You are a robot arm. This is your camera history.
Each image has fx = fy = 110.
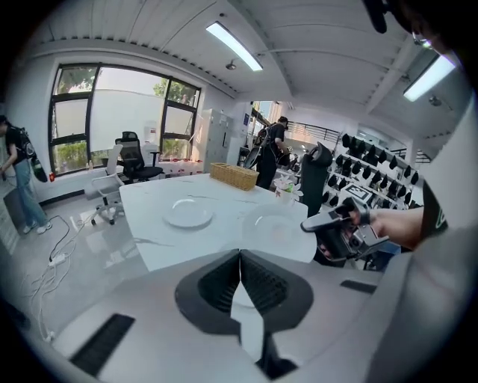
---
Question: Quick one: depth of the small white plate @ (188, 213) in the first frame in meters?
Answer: 0.340

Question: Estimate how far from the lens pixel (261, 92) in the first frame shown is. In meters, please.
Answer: 2.752

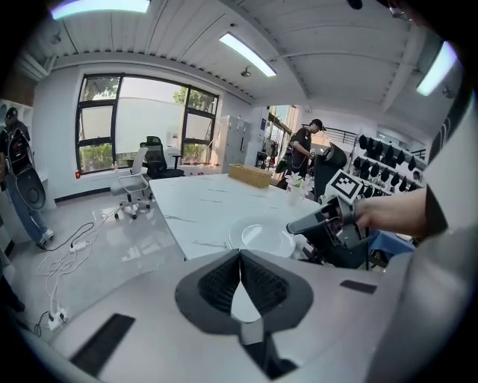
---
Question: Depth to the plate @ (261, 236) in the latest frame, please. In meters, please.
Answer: 0.281

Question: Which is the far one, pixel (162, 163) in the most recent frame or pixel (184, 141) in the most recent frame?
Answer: pixel (184, 141) in the most recent frame

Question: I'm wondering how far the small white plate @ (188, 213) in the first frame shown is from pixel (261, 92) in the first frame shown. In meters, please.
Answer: 4.096

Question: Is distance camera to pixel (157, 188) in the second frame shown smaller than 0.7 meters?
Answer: yes

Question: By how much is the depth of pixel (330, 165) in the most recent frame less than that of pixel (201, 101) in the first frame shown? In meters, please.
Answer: 1.885

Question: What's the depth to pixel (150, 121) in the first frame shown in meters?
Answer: 1.689

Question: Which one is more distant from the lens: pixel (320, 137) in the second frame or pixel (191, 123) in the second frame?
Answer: pixel (320, 137) in the second frame

